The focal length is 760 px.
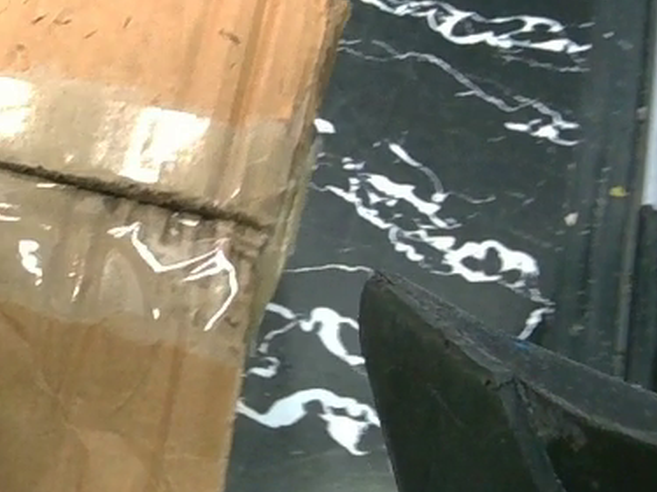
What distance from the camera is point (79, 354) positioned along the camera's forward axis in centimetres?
14.0

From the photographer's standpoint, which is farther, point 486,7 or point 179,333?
point 486,7

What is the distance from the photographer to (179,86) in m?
0.15

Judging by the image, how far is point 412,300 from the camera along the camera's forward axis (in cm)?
12.8

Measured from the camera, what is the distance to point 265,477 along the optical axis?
33.8 centimetres

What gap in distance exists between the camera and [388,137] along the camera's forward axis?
1.420 ft

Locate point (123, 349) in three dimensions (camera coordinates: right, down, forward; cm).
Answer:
(-3.9, 2.0, 14.2)

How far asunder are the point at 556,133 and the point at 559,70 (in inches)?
1.85

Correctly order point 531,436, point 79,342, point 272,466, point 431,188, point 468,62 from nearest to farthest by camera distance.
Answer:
point 531,436
point 79,342
point 272,466
point 431,188
point 468,62

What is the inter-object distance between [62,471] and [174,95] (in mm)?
78

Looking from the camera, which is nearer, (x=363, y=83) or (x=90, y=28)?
(x=90, y=28)

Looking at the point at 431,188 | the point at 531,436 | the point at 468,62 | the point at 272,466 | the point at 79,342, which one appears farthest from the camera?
the point at 468,62

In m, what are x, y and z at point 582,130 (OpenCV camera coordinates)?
(0.138, -0.066, 0.459)

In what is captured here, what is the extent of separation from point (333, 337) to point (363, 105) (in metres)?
0.14

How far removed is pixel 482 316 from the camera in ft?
1.29

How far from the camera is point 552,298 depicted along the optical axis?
407 millimetres

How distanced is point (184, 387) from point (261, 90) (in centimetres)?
6.2

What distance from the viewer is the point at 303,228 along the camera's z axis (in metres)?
0.40

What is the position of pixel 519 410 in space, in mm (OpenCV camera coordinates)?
(20, 18, 92)

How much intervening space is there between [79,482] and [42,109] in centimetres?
7.5

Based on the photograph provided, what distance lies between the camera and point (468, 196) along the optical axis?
42.4cm

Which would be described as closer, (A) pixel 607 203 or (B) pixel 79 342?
(B) pixel 79 342

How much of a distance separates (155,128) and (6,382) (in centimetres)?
5.8
